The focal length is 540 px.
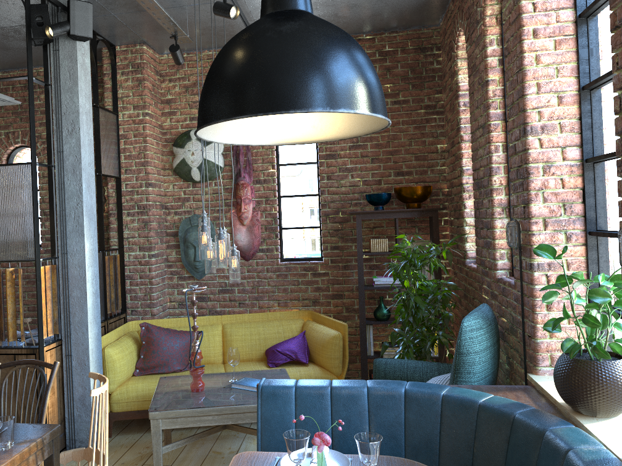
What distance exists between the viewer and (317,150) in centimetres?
522

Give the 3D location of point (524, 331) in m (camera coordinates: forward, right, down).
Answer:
(2.89, 1.07, 0.49)

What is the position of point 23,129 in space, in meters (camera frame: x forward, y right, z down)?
(5.38, -2.98, -1.08)

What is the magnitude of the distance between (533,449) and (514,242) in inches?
42.6

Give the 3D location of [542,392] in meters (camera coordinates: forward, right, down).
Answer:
(2.58, 1.03, 0.72)

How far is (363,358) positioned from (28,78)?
344 cm

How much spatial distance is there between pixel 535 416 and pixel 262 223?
336 centimetres

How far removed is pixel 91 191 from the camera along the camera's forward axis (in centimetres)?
389

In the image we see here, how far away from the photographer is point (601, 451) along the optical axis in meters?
1.89

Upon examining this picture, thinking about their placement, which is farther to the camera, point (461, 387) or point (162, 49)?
point (162, 49)

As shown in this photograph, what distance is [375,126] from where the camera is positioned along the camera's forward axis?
1.57m

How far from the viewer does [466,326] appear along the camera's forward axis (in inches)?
111

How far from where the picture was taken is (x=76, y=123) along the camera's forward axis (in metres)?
3.75

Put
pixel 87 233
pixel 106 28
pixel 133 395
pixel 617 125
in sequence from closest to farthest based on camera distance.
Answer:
pixel 617 125 → pixel 87 233 → pixel 133 395 → pixel 106 28

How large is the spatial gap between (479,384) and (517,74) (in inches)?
61.2

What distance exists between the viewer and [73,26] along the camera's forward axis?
3.56 m

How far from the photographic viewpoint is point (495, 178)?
11.3 feet

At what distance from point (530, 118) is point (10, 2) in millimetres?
3631

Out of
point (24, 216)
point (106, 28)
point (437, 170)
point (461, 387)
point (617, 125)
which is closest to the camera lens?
point (617, 125)

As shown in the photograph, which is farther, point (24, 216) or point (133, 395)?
point (133, 395)

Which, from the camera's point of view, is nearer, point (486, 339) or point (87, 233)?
point (486, 339)

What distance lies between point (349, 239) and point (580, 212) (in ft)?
8.49

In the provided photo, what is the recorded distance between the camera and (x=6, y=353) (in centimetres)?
357
